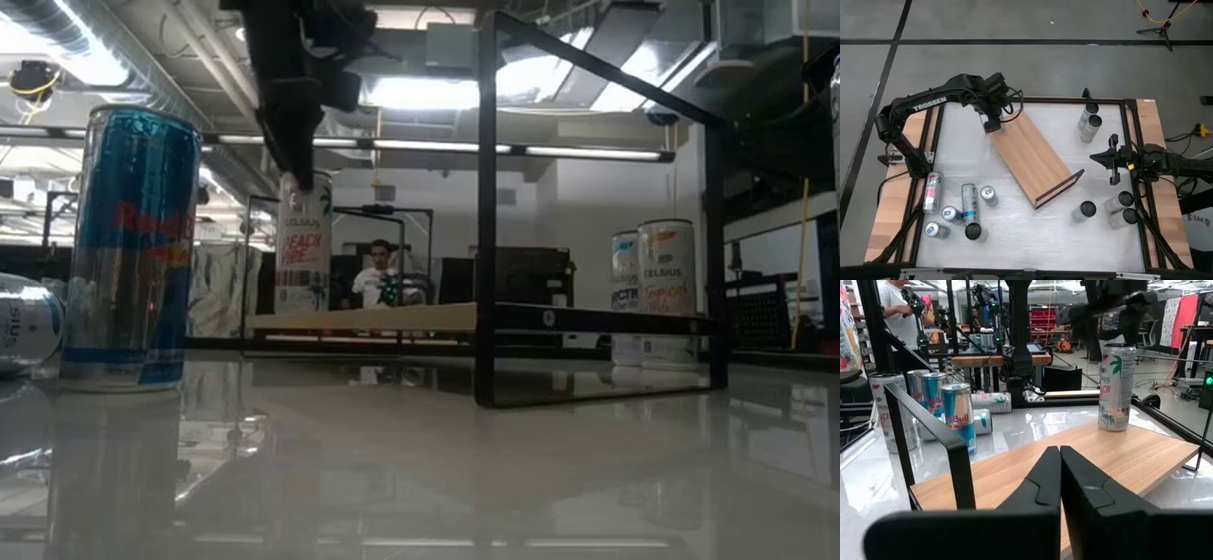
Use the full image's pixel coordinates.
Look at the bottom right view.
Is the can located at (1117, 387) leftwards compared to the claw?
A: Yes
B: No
B: No
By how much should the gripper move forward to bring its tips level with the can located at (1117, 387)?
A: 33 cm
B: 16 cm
A: 33 cm
